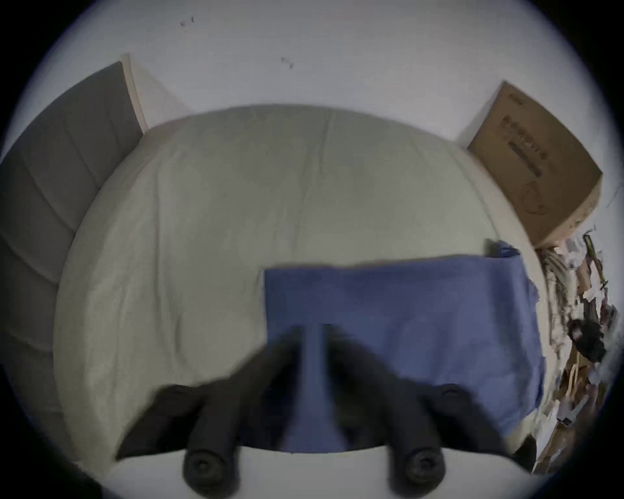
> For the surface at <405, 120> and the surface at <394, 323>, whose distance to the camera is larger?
The surface at <405, 120>
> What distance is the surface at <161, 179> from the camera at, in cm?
26.8 cm
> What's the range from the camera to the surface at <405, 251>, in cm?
24.5 cm
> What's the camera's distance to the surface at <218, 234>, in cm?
22.4 cm
